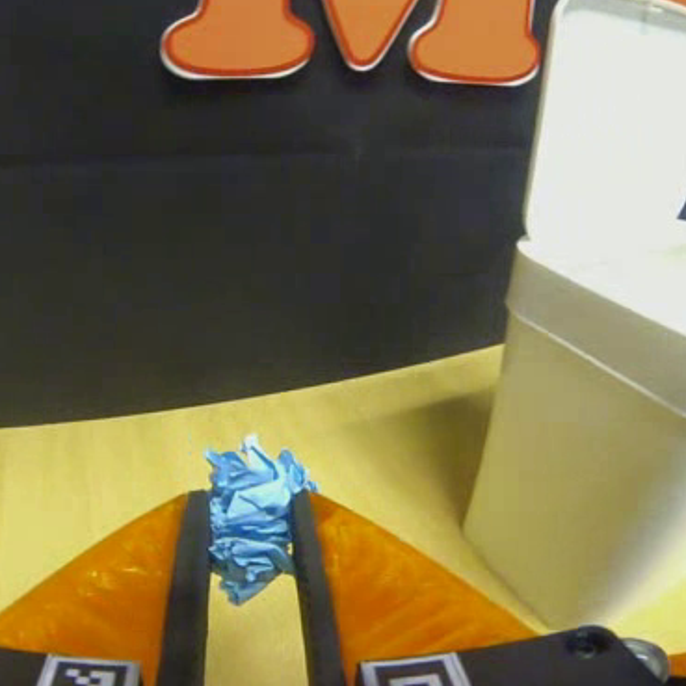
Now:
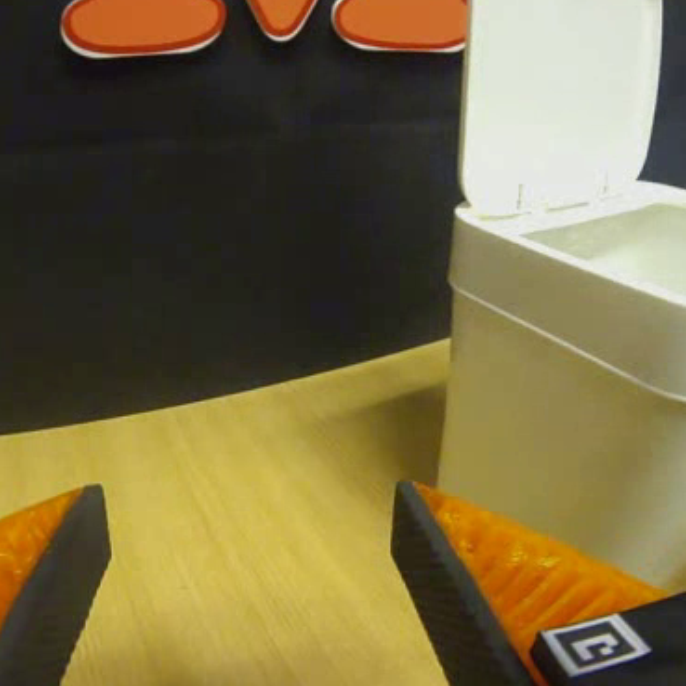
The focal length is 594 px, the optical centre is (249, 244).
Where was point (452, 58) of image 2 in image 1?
[515, 93]
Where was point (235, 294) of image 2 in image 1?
[297, 302]
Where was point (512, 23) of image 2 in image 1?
[583, 75]
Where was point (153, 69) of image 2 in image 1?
[242, 90]
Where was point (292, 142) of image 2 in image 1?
[364, 164]
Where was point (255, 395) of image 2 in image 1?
[304, 395]
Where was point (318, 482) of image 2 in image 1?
[366, 480]
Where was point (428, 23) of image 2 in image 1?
[496, 58]
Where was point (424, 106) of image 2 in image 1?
[483, 135]
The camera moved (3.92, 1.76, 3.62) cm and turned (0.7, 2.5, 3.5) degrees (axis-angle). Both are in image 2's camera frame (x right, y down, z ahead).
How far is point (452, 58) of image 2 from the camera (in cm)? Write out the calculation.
In image 1: (515, 93)
Lens distortion: too large to triangulate
Depth by eye ≈ 52.0 cm
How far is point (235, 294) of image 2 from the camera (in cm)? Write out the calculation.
In image 1: (297, 302)
Lens distortion: too large to triangulate
Depth by eye ≈ 55.0 cm
